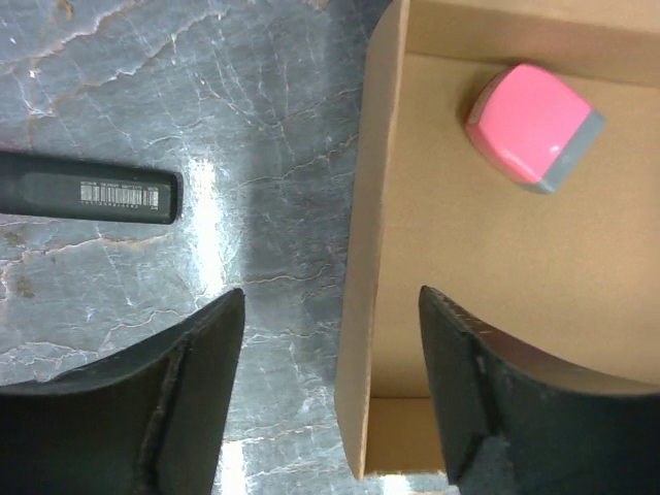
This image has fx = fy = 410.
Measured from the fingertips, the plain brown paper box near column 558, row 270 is 14.5 cm away.
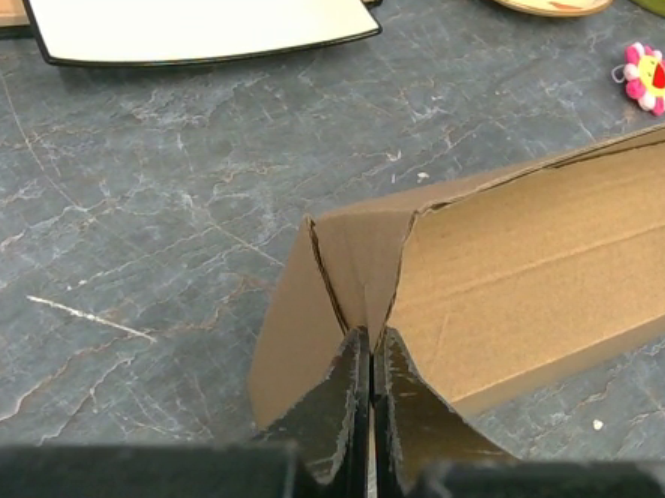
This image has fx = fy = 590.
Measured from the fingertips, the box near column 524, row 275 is 6.3 cm away.
